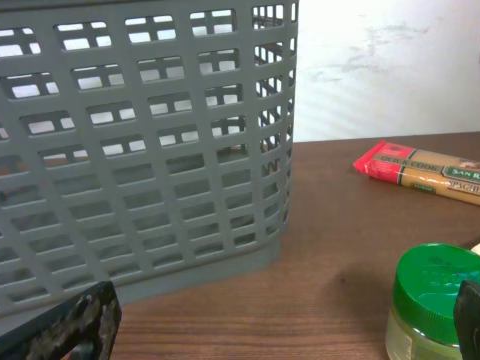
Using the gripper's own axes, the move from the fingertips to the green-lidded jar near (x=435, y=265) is 98mm to the right, 72mm down and 102mm forward.
